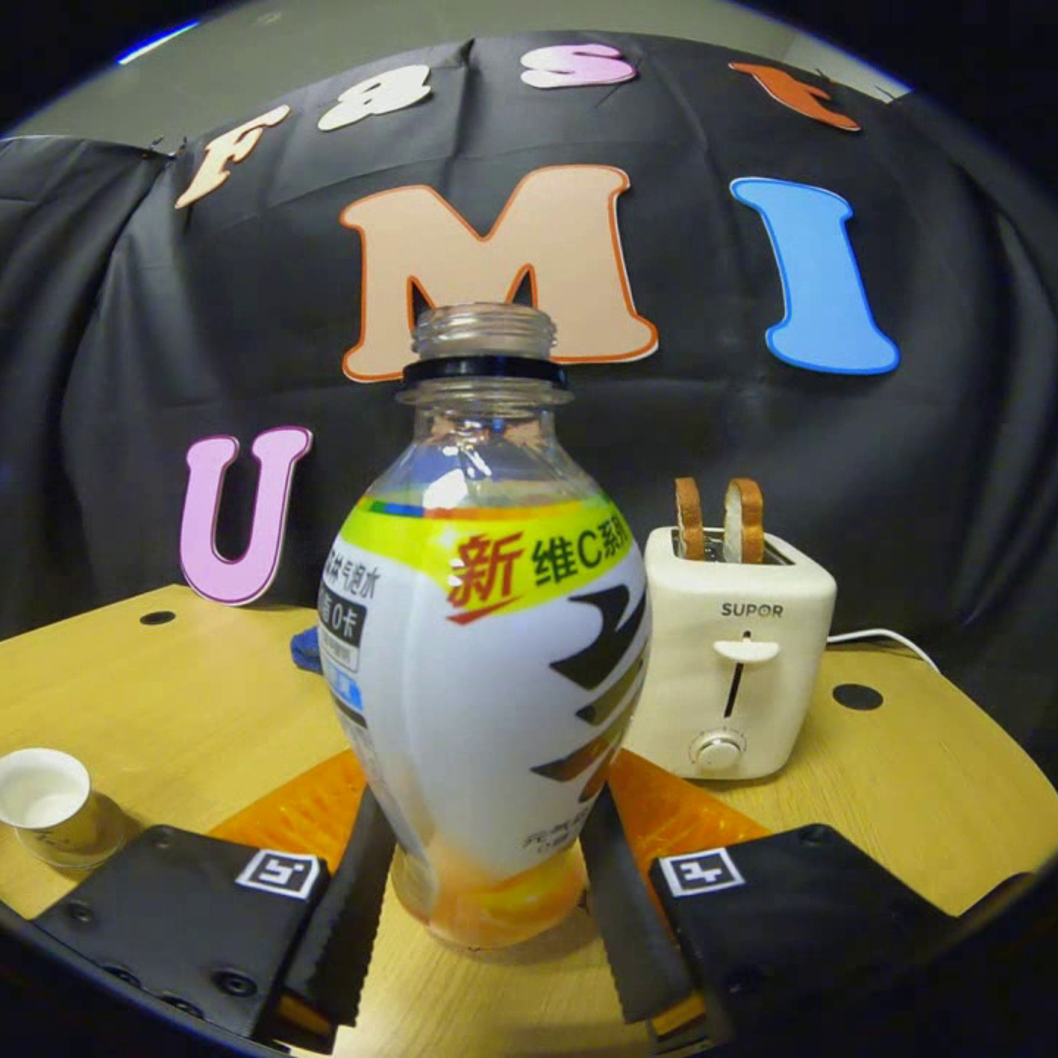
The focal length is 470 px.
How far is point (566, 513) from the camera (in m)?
0.068
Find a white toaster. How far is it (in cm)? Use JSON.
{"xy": [736, 612], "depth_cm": 21.2}
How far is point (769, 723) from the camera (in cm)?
21.9
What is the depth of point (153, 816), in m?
0.182
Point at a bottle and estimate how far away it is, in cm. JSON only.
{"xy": [482, 600], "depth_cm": 6.1}
